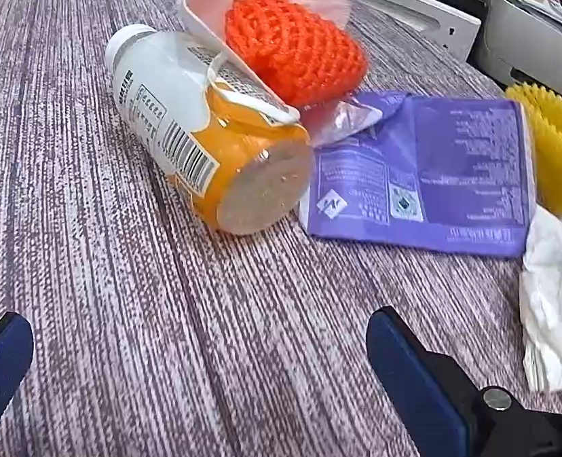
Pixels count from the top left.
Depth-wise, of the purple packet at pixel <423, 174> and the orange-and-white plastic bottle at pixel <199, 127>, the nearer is the orange-and-white plastic bottle.
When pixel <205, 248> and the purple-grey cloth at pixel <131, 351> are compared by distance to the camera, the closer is the purple-grey cloth at pixel <131, 351>.
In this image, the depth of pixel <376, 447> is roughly 5.8 in.
